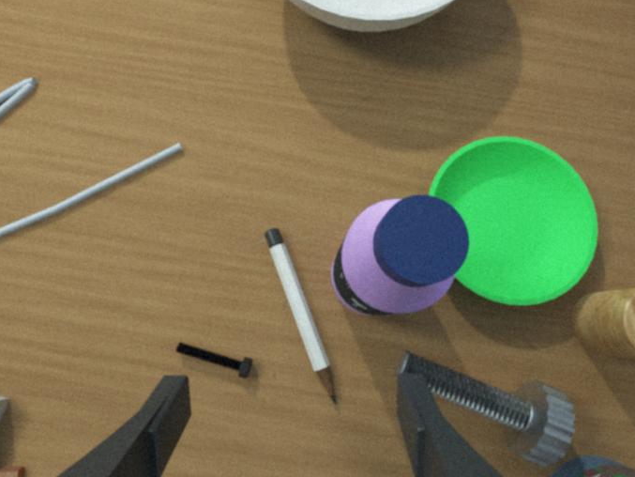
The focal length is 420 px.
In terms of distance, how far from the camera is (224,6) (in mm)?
273

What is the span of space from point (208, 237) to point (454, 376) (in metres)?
0.152

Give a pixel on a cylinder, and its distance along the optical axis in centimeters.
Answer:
[619, 323], 20.4 centimeters

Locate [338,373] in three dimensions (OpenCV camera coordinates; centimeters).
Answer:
(1.1, 7.4, 23.0)

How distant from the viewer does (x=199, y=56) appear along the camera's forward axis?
26.5cm

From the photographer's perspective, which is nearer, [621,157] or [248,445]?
[248,445]

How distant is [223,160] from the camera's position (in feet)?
0.826

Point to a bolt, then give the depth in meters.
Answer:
[217, 359], 0.223 meters

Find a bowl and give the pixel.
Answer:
[519, 219]

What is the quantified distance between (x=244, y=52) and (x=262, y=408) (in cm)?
21.5

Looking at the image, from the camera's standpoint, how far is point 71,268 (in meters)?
0.236

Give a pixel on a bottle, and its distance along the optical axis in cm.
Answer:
(400, 255), 13.6 cm

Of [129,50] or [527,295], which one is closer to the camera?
[527,295]

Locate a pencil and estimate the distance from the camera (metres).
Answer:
(300, 309), 0.228 metres

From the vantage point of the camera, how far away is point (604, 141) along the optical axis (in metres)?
0.264

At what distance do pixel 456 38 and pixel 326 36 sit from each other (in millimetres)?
86

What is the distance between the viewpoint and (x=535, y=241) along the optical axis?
0.245 m

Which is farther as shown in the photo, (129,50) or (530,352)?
(129,50)

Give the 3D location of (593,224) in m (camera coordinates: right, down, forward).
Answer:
(0.155, -0.008, 0.234)

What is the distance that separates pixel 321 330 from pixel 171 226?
4.12 inches

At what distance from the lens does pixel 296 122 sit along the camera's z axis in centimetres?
25.8

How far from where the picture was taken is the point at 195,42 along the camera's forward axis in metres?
0.267
